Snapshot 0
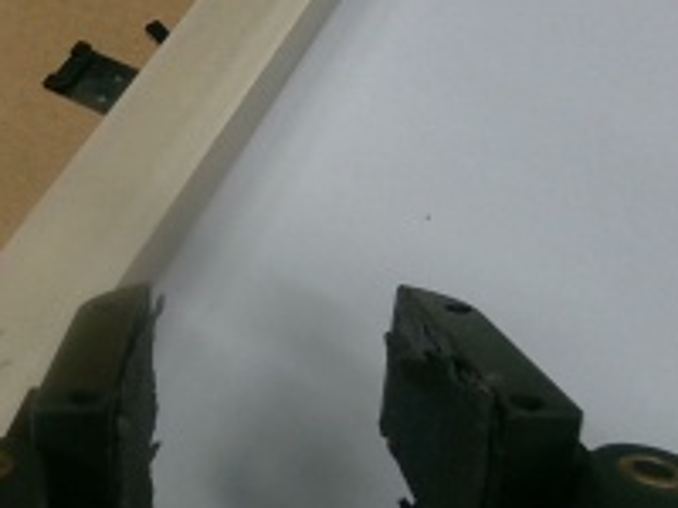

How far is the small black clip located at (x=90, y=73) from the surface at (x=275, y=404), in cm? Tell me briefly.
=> I'd say 8.2 centimeters.
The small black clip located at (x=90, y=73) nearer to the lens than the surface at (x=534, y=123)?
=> yes
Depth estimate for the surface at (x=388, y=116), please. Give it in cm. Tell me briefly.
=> 18.5 centimeters, roughly.
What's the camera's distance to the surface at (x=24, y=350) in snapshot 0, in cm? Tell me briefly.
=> Roughly 10.1 centimeters.
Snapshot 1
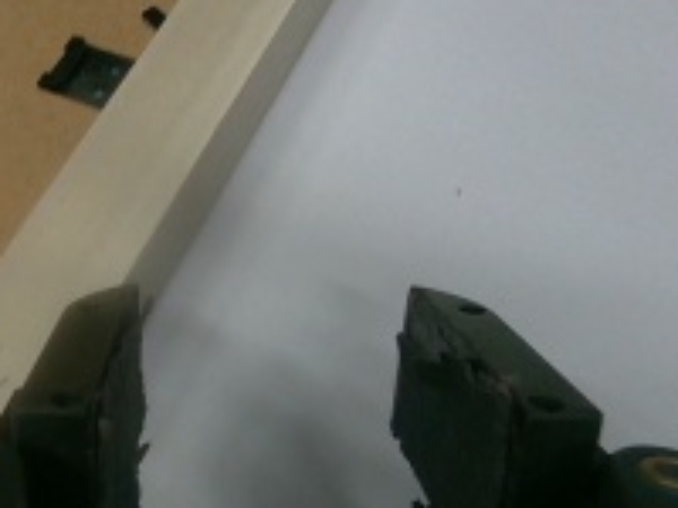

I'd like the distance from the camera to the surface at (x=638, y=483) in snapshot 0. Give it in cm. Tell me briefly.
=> The depth is 7.1 centimeters.
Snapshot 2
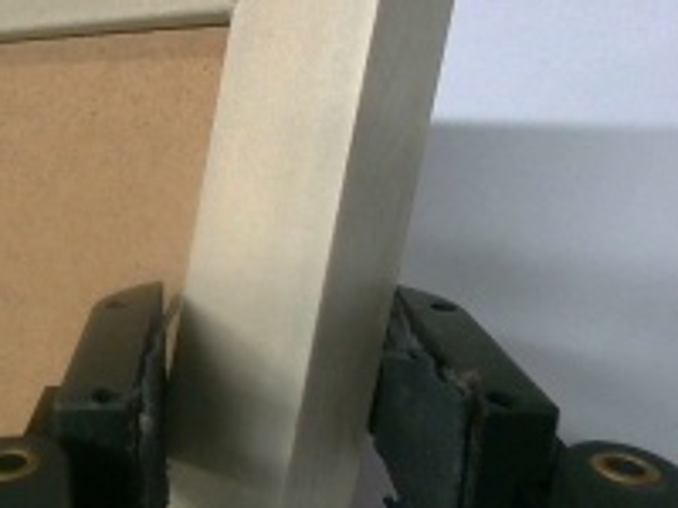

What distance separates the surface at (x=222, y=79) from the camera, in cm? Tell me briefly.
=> The depth is 10.2 centimeters.
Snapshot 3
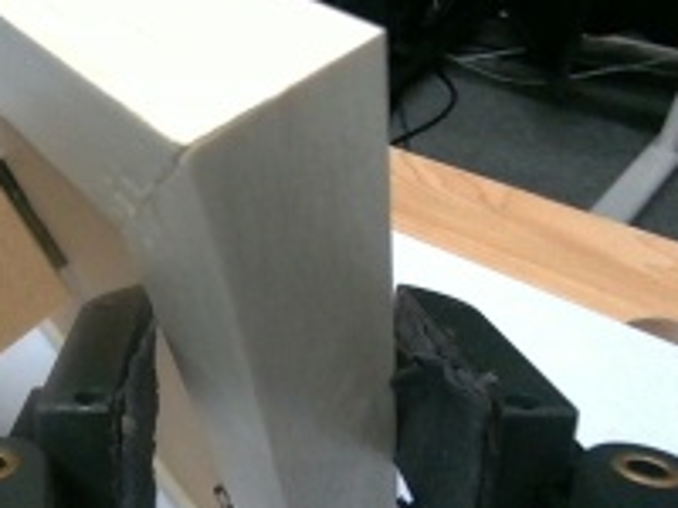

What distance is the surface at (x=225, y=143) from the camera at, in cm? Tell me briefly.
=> Looks like 6.2 centimeters.
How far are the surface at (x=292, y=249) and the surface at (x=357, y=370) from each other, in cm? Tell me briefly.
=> About 2.4 centimeters apart.
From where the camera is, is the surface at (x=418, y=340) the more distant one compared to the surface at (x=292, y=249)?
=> yes
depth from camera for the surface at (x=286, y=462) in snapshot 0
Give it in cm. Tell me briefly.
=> It's 13.8 centimeters away.
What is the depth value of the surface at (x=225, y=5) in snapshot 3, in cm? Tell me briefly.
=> 7.5 centimeters, roughly.
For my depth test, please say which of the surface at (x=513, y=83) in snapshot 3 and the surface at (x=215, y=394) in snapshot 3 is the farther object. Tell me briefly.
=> The surface at (x=513, y=83) in snapshot 3 sits farther back.
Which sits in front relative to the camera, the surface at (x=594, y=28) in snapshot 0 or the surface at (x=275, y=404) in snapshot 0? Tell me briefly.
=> Should be the surface at (x=275, y=404) in snapshot 0.
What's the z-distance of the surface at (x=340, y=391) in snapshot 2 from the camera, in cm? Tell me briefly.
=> Somewhere near 9.1 centimeters.
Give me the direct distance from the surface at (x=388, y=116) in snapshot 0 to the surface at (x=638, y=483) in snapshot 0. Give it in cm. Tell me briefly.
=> That's roughly 12.7 centimeters.
